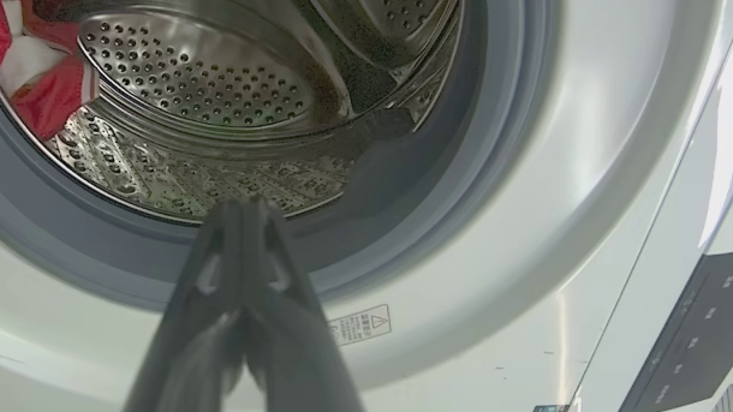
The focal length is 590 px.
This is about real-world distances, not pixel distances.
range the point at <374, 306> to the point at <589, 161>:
156 mm
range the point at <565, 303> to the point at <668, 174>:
96 mm
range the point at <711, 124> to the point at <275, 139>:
532 mm
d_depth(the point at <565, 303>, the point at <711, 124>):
55 mm
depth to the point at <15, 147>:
361 mm
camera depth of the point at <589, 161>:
351 mm
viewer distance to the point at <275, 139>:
775 mm
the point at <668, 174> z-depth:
350 mm
